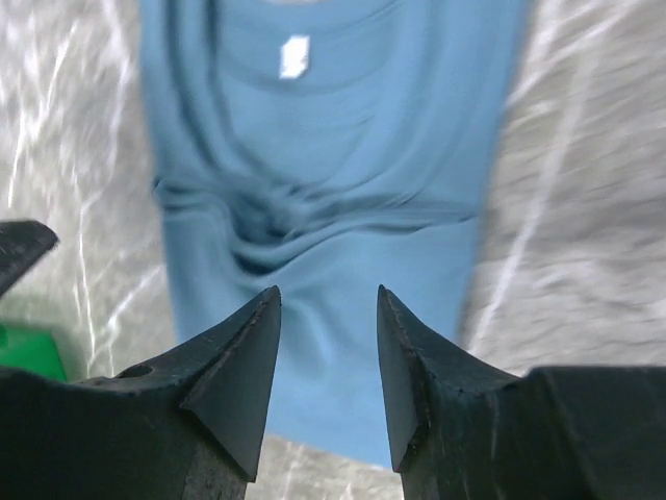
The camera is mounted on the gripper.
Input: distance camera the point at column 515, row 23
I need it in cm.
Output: That's 17.3 centimeters.
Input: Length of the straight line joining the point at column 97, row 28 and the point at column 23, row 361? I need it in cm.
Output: Straight line: 27.1 centimeters.
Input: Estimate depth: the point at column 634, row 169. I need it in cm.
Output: Roughly 17.3 centimeters from the viewpoint.
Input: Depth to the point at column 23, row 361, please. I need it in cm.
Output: Estimated at 33.6 centimeters.
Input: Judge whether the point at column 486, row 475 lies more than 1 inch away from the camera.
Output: Yes
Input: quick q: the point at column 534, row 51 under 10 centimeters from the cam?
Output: No
